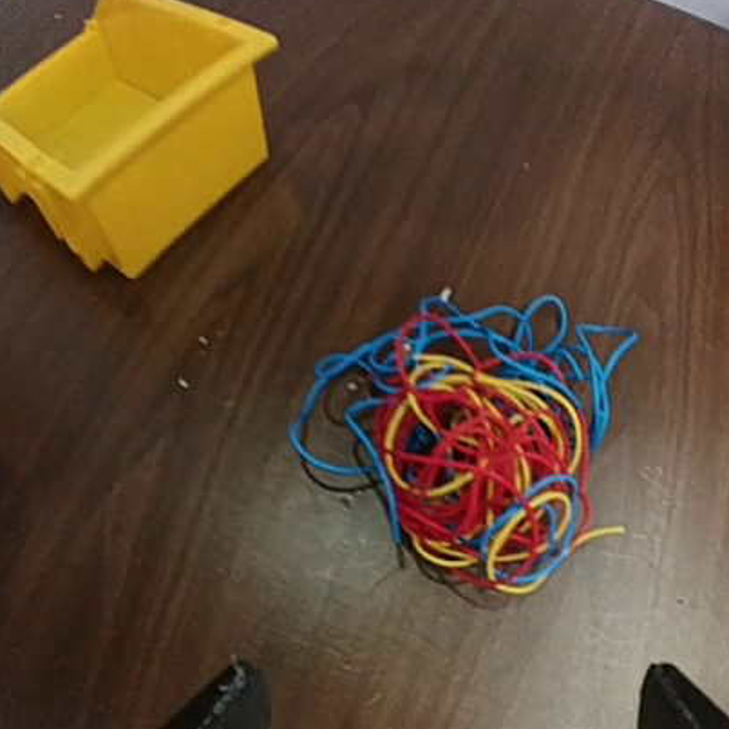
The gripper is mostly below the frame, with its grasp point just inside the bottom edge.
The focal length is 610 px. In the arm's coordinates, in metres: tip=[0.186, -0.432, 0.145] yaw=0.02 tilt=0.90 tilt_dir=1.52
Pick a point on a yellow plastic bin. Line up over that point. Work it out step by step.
Yellow plastic bin: pixel (160, 125)
Going straight down, the gripper lands at: (418, 682)
Gap right in the image ≈ -0.116 m
Gap up in the image ≈ 0.194 m
Image right, in the arm's axes = (cos(yaw), sin(yaw)) = (cos(0.02), sin(0.02)) = (1.000, 0.020)
Image up, in the arm's axes = (-sin(yaw), cos(yaw)) = (-0.020, 1.000)
Move = gap right × image right + gap up × image up = -0.116 × (1.000, 0.020) + 0.194 × (-0.020, 1.000) = (-0.120, 0.192) m
Target = tip + move = (0.186, -0.432) + (-0.120, 0.192) = (0.066, -0.240) m
Distance to move = √((-0.120)² + 0.192²) = 0.226 m
Lined up before the move (within 0.02 m)? 0.226 ≥ 0.02, so no
